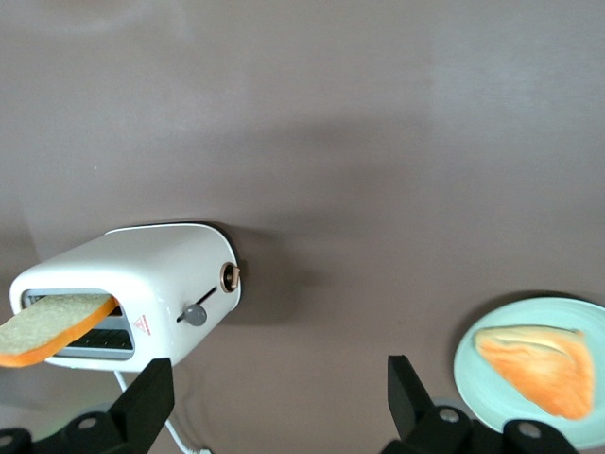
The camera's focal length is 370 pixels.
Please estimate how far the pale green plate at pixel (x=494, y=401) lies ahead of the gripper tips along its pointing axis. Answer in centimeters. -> 27.3 cm or so.
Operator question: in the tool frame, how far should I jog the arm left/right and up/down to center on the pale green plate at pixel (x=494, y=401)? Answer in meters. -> Move 0.243 m to the right and 0.200 m down.
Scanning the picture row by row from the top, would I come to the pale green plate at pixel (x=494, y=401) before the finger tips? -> No.
